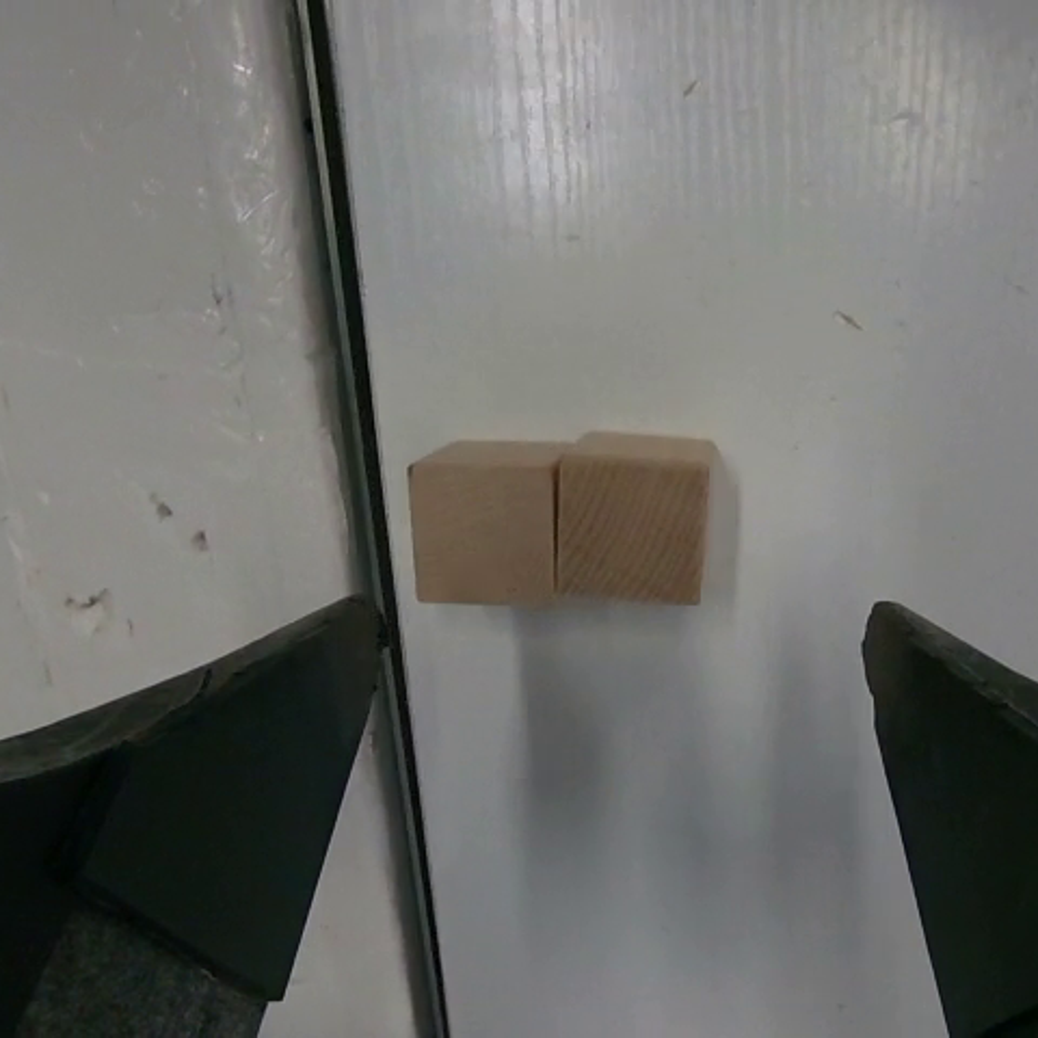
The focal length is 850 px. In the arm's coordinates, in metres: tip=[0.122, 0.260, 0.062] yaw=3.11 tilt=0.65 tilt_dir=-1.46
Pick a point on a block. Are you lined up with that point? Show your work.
Block: pixel (634, 491)
Going straight down, the gripper lands at: (637, 576)
Gap right in the image ≈ -0.001 m
Gap up in the image ≈ 0.018 m
Image right, in the arm's axes = (cos(yaw), sin(yaw)) = (cos(3.11), sin(3.11)) = (-1.000, 0.032)
Image up, in the arm's axes = (-sin(yaw), cos(yaw)) = (-0.032, -1.000)
Move = gap right · image right + gap up · image up = -0.001 · (-1.000, 0.032) + 0.018 · (-0.032, -1.000) = (0.000, -0.018) m
Target = tip + move = (0.122, 0.260) + (0.000, -0.018) = (0.122, 0.242) m
Distance to move = √(0.000² + (-0.018)²) = 0.018 m
Lined up (within 0.02 m)? 0.018 < 0.02, so yes
